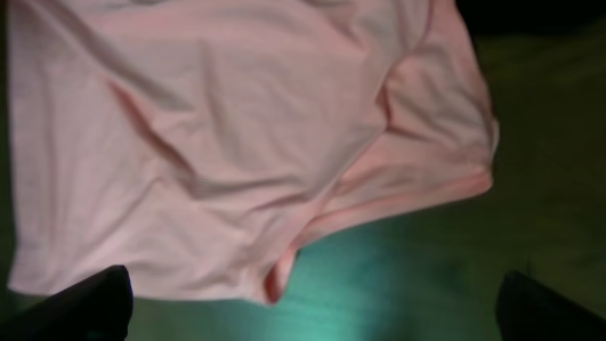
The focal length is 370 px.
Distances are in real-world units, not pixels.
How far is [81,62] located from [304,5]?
29.3 cm

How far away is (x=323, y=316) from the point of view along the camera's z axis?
1.392ft

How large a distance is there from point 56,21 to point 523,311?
22.79 inches

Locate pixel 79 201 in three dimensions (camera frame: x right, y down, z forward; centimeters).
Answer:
(-28.9, 4.0, 48.6)

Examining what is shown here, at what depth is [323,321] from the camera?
425 millimetres

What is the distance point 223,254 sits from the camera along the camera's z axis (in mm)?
444

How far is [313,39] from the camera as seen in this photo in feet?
1.32

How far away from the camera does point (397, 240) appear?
0.40 meters

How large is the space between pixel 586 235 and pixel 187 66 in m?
0.46

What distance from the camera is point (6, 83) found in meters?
0.50

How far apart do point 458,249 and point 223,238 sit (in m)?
0.26

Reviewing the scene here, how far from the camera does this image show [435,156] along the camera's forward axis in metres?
0.38

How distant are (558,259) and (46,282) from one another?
62.2 centimetres

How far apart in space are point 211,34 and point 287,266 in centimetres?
28.0

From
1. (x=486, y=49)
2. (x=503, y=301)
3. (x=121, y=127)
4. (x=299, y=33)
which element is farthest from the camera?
(x=121, y=127)

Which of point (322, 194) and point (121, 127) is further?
point (121, 127)

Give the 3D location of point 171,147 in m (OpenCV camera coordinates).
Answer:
(-0.157, -0.028, 0.450)

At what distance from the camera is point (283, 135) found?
1.368 ft

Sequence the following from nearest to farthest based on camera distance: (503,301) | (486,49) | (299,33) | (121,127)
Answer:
(503,301)
(486,49)
(299,33)
(121,127)

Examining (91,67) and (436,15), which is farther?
(91,67)

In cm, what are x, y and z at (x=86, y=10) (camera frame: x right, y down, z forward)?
(-27.1, -20.0, 46.3)

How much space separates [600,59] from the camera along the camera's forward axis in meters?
0.34

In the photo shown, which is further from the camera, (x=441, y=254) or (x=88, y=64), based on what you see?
(x=88, y=64)
